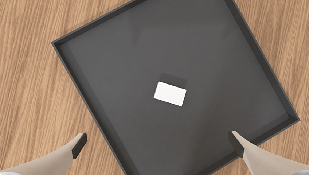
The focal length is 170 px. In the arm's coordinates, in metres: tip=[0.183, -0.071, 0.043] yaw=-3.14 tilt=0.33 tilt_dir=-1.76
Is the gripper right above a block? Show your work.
Block: at (170, 93)
Going straight down, the gripper lands at: (152, 116)
Error right in the picture ≈ 0.019 m
Error up in the picture ≈ 0.025 m
Picture right, in the arm's axes = (cos(yaw), sin(yaw)) = (cos(-3.14), sin(-3.14)) = (-1.000, -0.002)
Picture up, in the arm's axes = (-sin(yaw), cos(yaw)) = (0.002, -1.000)
Move = error right × picture right + error up × picture up = 0.019 × (-1.000, -0.002) + 0.025 × (0.002, -1.000) = (-0.019, -0.025) m
Target = tip + move = (0.183, -0.071) + (-0.019, -0.025) = (0.164, -0.096) m
Length of the move = √((-0.019)² + (-0.025)²) = 0.031 m
Lined up (within 0.02 m)? 0.031 ≥ 0.02, so no
